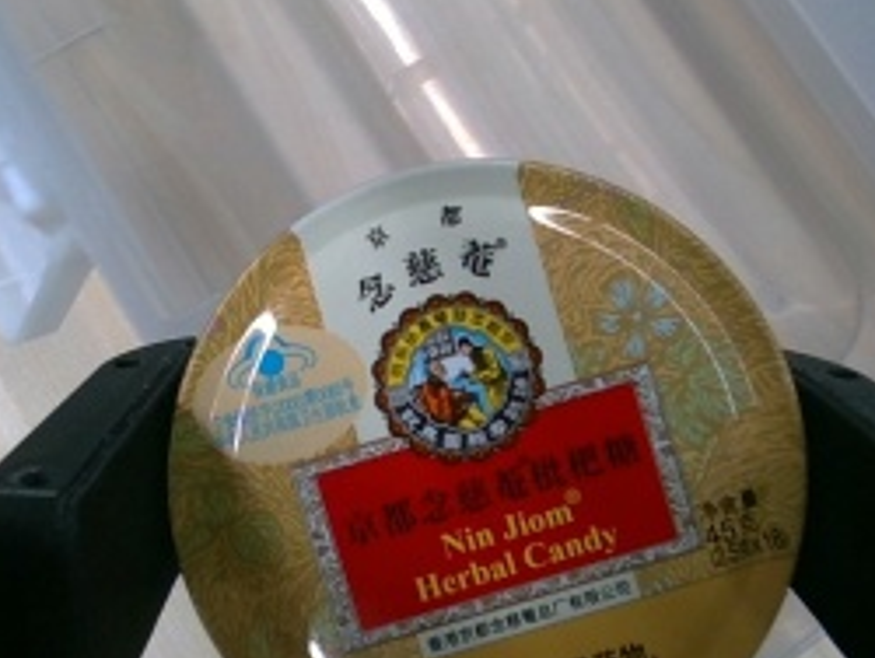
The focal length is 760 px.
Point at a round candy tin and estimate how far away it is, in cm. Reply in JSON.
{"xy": [484, 477], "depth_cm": 7.8}
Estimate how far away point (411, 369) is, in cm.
7.9
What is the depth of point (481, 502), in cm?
7.8
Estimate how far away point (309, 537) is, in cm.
7.9
